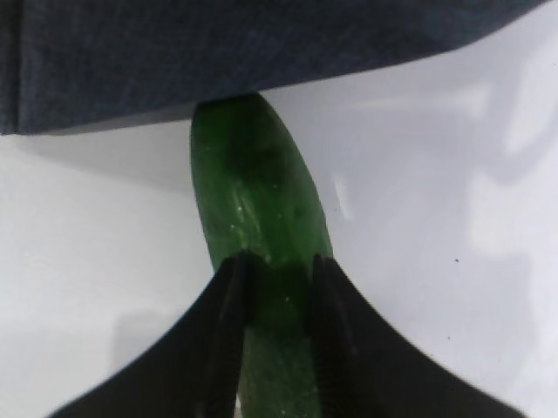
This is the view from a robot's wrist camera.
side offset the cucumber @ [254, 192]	6 mm to the left
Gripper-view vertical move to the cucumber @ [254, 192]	Up
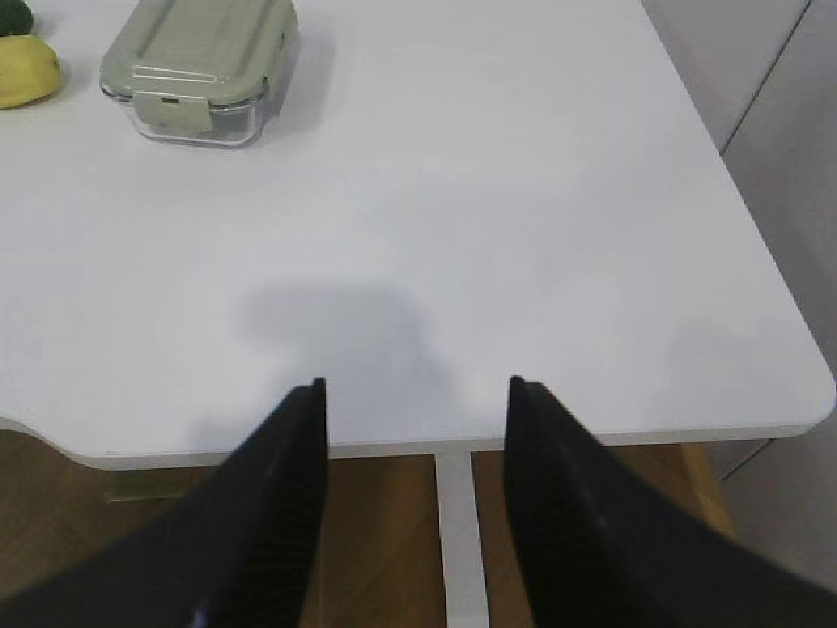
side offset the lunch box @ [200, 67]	124 mm to the left
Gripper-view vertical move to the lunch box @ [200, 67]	Up
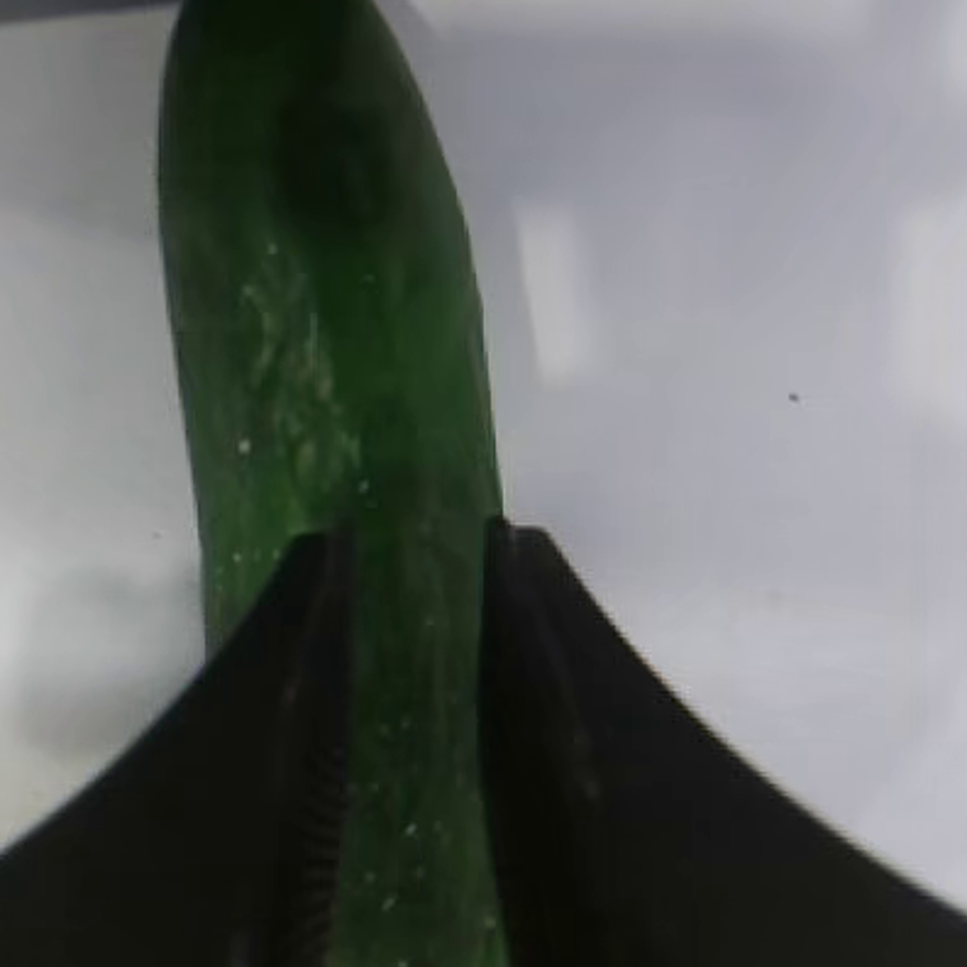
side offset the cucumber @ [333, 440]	8 mm to the left
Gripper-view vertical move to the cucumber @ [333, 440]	Up
